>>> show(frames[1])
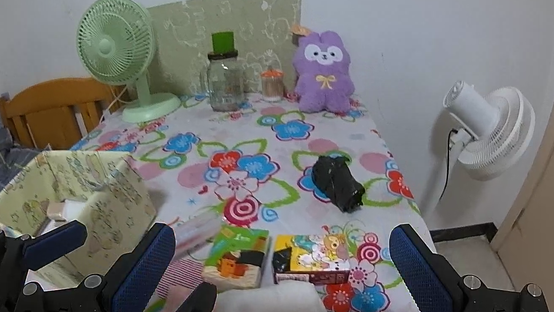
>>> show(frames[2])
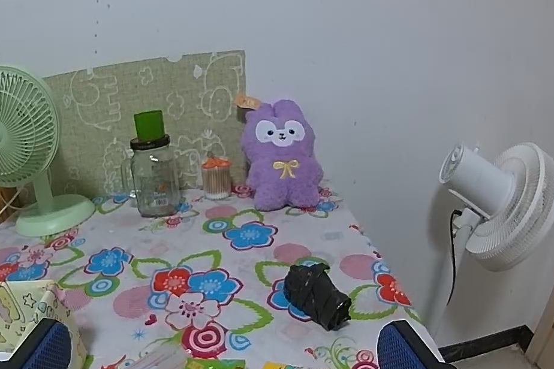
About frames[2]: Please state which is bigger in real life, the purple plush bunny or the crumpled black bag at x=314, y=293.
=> purple plush bunny
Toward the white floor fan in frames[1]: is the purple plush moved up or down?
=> down
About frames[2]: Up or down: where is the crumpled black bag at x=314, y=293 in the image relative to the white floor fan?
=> down
